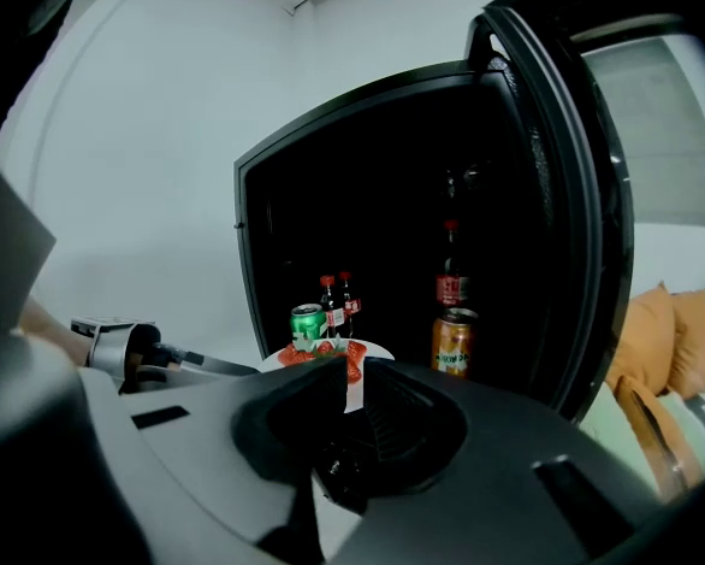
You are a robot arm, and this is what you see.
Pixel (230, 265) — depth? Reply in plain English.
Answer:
48.4 cm, roughly.
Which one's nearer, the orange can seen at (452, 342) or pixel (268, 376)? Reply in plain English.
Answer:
The nearer one is pixel (268, 376).
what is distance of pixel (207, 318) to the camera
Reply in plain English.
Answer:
That's 43.6 cm.
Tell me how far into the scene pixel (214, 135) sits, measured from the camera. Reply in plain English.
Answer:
About 38.7 cm.
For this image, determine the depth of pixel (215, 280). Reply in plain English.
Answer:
I'd estimate 45.3 cm.
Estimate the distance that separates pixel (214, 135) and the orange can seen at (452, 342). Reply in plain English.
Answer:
That's roughly 77.4 cm.
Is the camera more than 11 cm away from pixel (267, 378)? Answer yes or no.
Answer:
no
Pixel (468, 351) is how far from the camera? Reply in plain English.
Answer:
Estimated at 16.8 cm.
